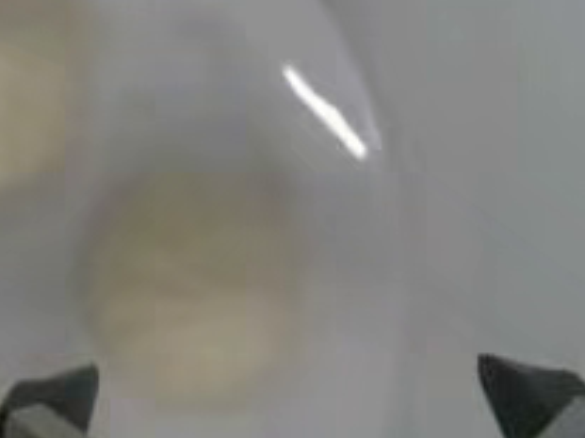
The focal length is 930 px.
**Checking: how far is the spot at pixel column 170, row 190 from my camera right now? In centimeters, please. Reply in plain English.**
The spot at pixel column 170, row 190 has a depth from the camera of 34.0 cm.

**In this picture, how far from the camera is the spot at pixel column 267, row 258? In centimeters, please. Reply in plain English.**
The distance between the lens and the spot at pixel column 267, row 258 is 36.0 cm.

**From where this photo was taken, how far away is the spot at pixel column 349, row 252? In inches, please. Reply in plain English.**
In this image, the depth of the spot at pixel column 349, row 252 is roughly 14.9 in.

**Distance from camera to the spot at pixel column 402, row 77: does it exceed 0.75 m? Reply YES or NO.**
NO.

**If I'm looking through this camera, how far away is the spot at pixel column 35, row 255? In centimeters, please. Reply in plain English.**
Measured from the camera, the spot at pixel column 35, row 255 is 31.0 cm away.

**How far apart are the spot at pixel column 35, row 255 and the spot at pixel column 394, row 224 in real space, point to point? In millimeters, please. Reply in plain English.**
The distance from the spot at pixel column 35, row 255 to the spot at pixel column 394, row 224 is 153 mm.

